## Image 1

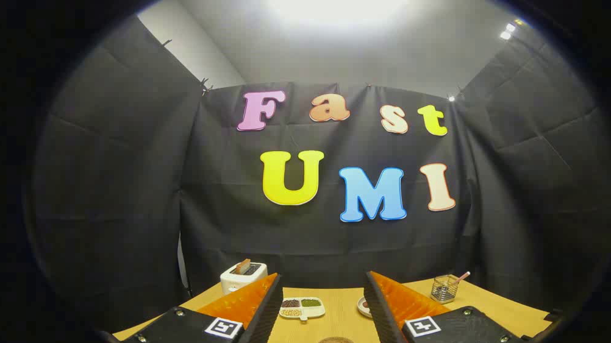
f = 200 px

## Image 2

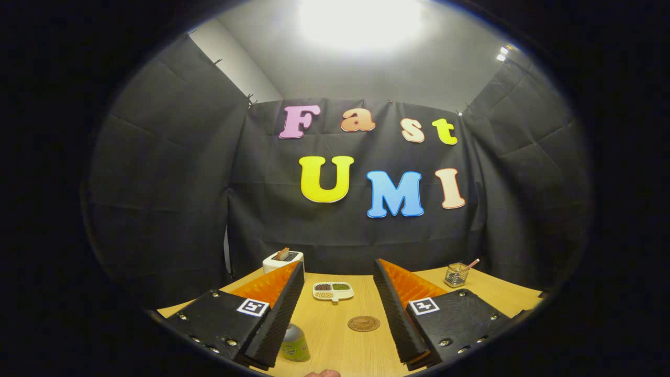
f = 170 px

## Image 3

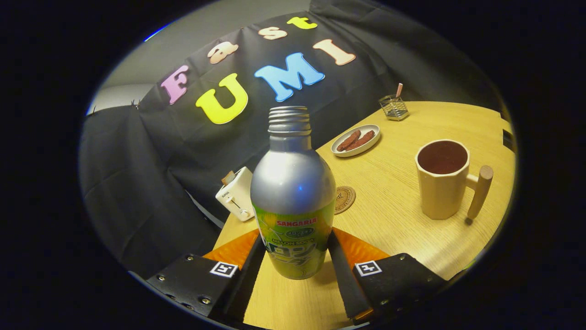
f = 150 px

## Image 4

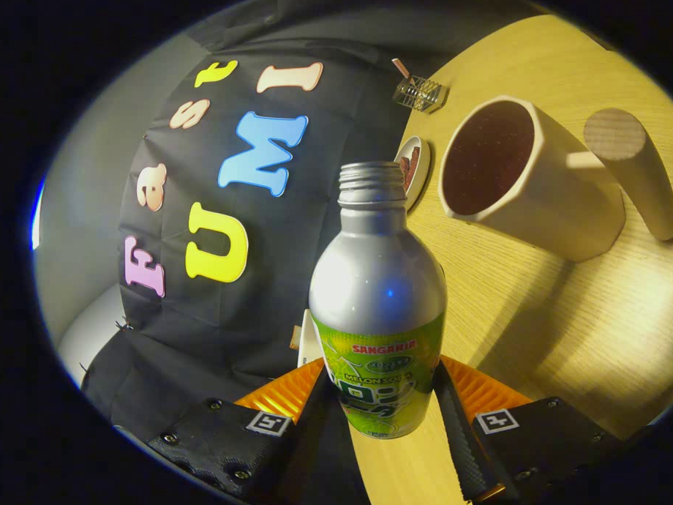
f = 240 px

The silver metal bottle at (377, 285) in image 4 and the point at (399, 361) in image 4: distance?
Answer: My estimate is 3.9 centimeters.
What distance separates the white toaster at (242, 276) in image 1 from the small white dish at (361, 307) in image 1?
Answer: approx 37.7 centimeters
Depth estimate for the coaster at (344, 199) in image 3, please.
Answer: Somewhere near 31.2 centimeters.
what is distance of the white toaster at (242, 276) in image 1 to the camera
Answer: It's roughly 46.8 centimeters from the lens.
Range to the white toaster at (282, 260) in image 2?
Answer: Close to 53.0 centimeters.
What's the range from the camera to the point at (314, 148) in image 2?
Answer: Roughly 88.3 centimeters from the viewpoint.
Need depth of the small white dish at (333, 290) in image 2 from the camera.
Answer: It's roughly 53.2 centimeters from the lens.
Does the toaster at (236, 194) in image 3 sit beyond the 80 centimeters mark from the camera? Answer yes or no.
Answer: No
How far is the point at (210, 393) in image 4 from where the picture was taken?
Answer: I'd say 70.9 centimeters.
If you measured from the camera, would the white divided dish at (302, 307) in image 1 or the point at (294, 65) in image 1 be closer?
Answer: The white divided dish at (302, 307) in image 1, I think.
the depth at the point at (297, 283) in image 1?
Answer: 73.7 centimeters, roughly.
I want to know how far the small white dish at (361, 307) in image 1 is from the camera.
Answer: Estimated at 45.7 centimeters.
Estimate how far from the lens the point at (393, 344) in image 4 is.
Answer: The point at (393, 344) in image 4 sits about 8.3 centimeters away.
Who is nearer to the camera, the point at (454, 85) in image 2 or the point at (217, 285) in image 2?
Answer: The point at (217, 285) in image 2, I think.
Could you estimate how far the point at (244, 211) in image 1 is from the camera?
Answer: 83.6 centimeters or so.
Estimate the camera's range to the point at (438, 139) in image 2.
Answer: 89.8 centimeters from the camera.
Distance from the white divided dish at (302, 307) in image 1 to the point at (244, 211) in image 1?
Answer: Close to 52.0 centimeters.
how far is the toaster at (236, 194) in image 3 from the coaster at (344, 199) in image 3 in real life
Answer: Just about 31.8 centimeters.
